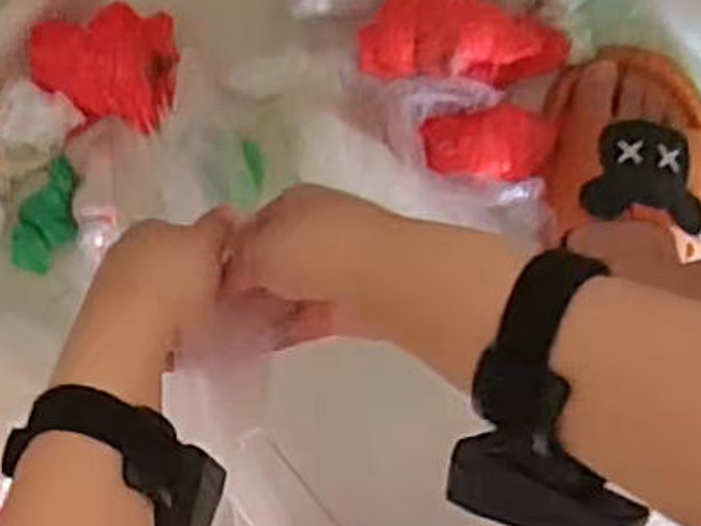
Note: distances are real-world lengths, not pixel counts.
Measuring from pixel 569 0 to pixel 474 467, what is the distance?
453mm

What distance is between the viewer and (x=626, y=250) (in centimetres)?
70.9

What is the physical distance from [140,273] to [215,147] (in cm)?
17.7

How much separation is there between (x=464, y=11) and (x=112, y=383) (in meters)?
0.390

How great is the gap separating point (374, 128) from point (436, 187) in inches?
2.34

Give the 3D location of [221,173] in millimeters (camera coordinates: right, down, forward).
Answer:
(-74, -49, 553)

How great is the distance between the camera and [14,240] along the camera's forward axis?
723 millimetres

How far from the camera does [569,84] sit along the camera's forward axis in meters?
0.757

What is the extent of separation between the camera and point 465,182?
2.401 feet

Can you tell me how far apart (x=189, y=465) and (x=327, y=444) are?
0.327m

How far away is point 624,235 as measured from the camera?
0.710 m

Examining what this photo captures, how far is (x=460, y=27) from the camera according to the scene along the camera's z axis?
0.670 m

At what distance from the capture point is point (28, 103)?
2.294ft

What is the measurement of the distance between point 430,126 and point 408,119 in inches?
1.14

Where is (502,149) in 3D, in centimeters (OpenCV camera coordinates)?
(9.9, -7.6, 73.4)

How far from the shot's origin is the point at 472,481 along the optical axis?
0.402 m

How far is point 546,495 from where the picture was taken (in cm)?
38.5

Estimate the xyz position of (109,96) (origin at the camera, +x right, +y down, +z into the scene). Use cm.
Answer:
(-17.8, -12.2, 72.0)
